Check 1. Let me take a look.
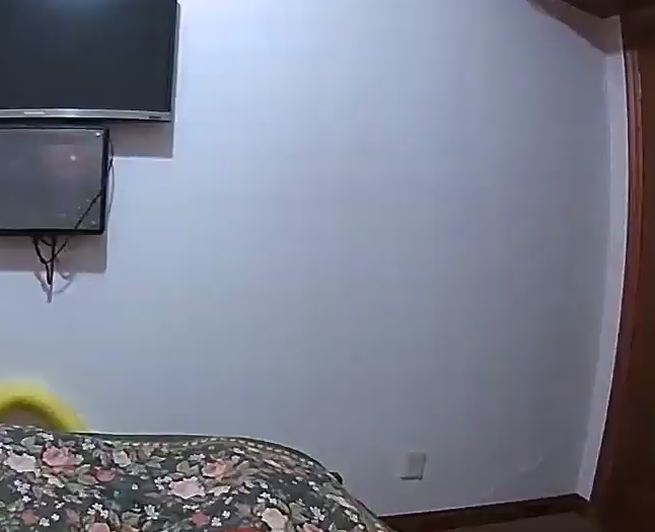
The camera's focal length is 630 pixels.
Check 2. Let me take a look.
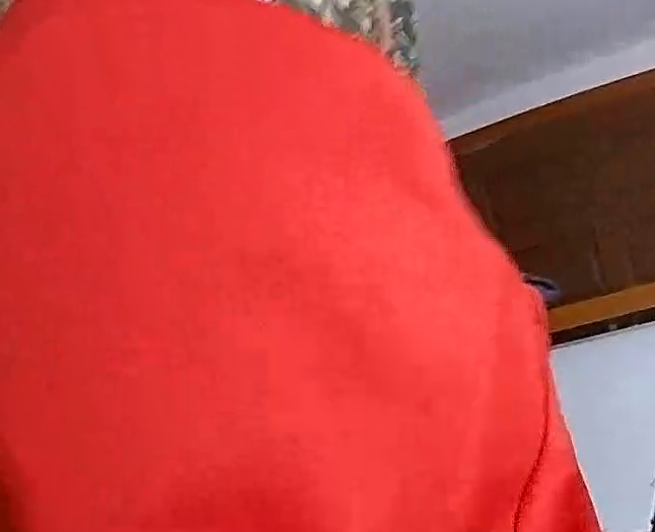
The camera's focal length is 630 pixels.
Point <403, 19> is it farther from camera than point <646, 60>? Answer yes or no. no
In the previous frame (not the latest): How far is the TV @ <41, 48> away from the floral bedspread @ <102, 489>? 4 ft
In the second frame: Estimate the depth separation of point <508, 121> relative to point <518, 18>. 1 ft
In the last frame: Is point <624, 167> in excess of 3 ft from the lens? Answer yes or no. yes
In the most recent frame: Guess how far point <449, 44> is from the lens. 6 ft
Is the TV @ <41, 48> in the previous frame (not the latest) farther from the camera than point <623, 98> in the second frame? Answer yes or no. no
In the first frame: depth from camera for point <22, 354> 5 ft
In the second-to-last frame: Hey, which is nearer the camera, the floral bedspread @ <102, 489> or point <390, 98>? the floral bedspread @ <102, 489>
